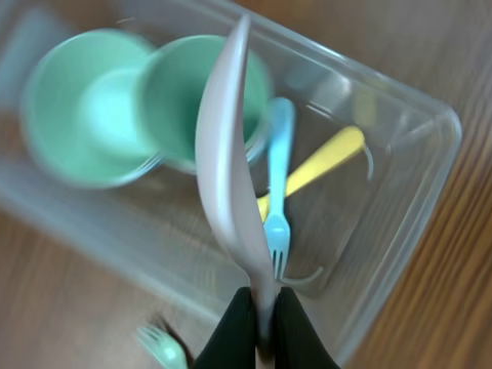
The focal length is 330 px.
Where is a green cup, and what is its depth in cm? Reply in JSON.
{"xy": [114, 92], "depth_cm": 30.1}
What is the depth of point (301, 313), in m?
0.076
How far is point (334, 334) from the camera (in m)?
0.300
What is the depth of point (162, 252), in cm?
31.6
